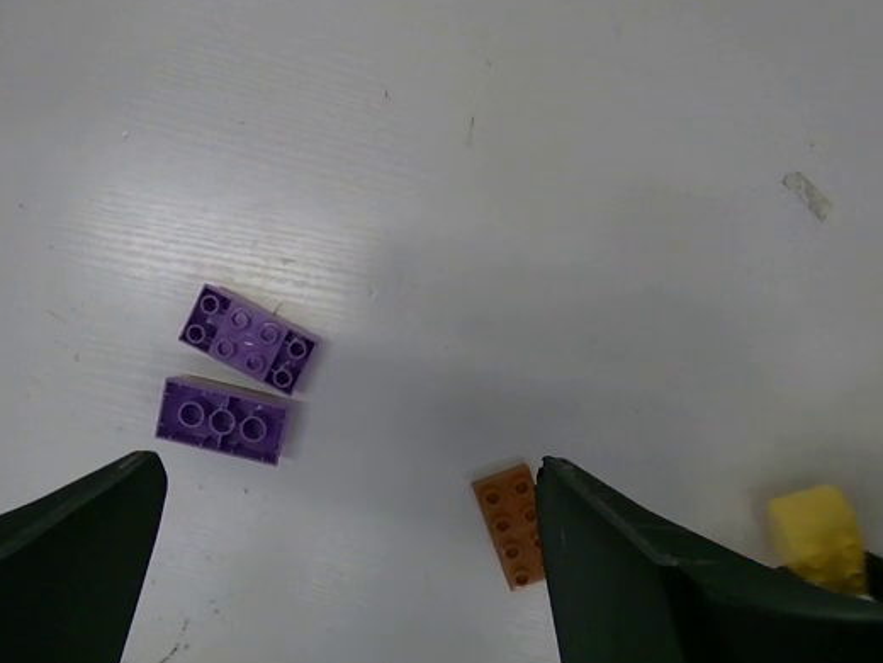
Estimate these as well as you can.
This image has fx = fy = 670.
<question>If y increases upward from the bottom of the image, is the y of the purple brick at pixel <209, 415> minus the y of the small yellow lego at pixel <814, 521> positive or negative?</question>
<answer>positive</answer>
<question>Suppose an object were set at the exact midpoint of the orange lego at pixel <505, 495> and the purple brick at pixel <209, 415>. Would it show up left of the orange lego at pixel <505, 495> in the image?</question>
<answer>yes</answer>
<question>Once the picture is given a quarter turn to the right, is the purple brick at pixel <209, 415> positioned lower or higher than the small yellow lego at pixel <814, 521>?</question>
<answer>higher</answer>
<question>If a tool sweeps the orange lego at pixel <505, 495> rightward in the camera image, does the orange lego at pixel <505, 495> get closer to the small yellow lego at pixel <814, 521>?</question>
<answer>yes</answer>
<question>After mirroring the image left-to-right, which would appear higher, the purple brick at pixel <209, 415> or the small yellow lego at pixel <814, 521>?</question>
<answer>the purple brick</answer>
